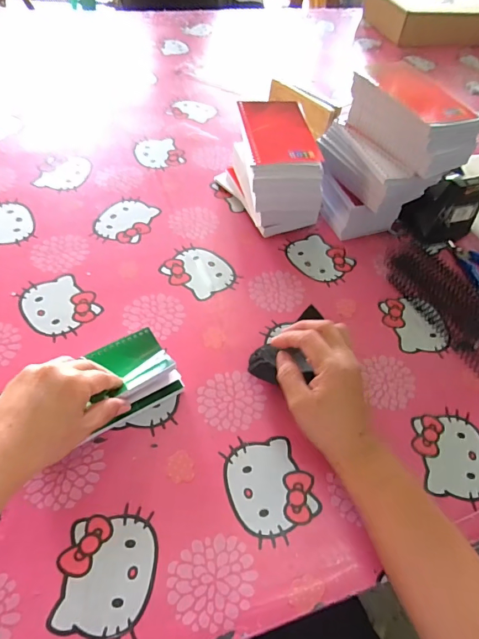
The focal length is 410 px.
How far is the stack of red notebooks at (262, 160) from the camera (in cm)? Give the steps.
Edge pixels: (267, 101), (267, 237)
Real span ≈ 17.8 cm
Span in pixels = 237 - 101 = 136 px
Distance = focal length * real span / span in pixels = 410 * 17.8 / 136 = 53.7 cm
